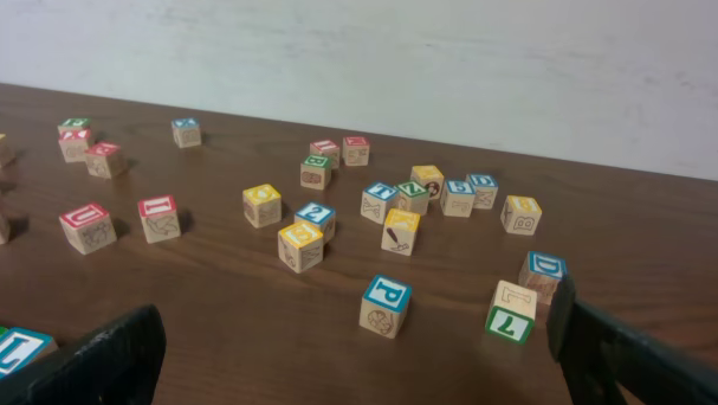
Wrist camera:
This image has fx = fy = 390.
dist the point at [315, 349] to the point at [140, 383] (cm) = 20.6
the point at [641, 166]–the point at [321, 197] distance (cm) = 46.8
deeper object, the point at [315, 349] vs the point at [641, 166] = point at [641, 166]
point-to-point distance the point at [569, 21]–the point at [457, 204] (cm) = 26.5
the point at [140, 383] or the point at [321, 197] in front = point at [140, 383]
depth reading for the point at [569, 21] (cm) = 46.0
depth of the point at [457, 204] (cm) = 42.8
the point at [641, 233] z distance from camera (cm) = 43.4
